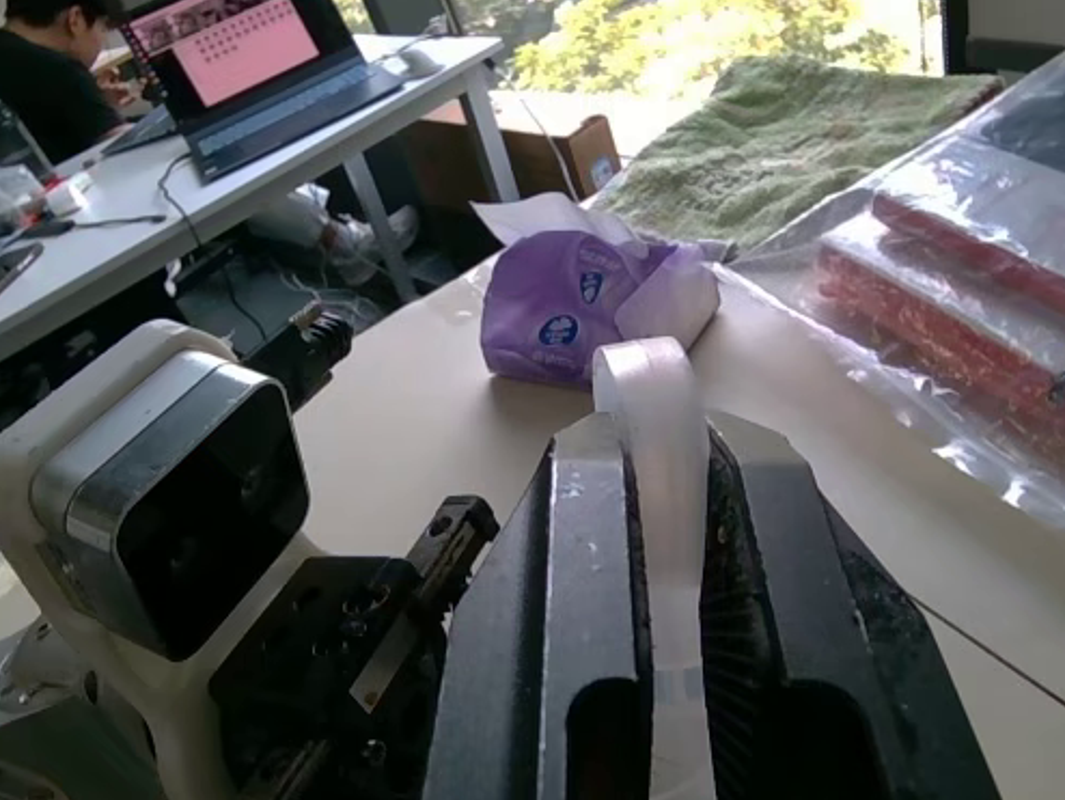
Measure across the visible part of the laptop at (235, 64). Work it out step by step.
True size: about 32.6 cm
Opposite edges: (163, 100), (339, 13)
Size in pixels = sqrt((339 - 163)^2 + (100 - 13)^2) = 196 px
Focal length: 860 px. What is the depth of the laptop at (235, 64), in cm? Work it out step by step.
Depth = focal length * true size / size in pixels = 860 * 32.6 / 196 = 143.0 cm
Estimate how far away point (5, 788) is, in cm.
19.9
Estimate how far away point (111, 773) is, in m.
0.21
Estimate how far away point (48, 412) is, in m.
0.14
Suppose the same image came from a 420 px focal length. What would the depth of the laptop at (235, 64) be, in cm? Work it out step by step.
Depth = focal length * true size / size in pixels = 420 * 32.6 / 196 = 69.9 cm
